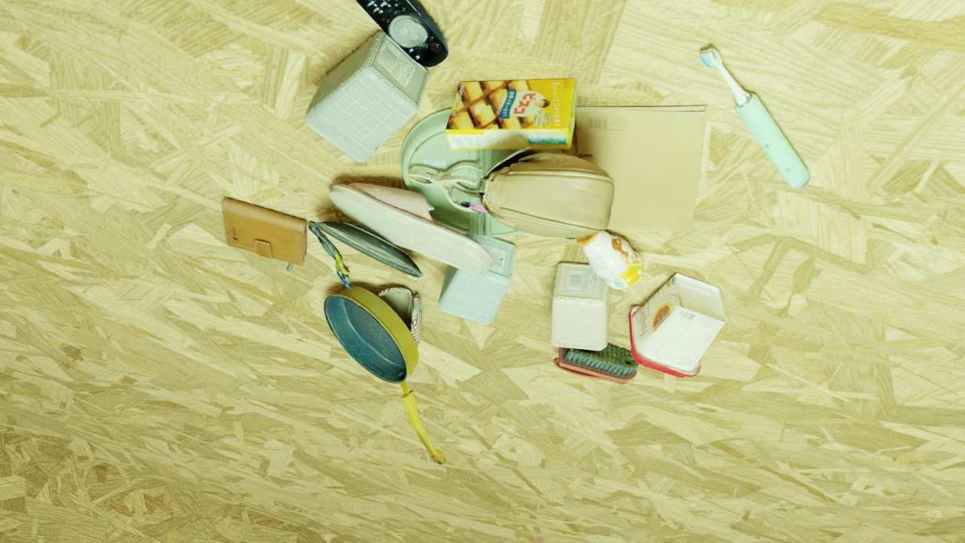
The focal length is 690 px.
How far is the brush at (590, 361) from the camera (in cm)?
120.8
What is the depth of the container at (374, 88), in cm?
80.2
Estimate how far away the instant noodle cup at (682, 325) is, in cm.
103.8
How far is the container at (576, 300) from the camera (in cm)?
105.7
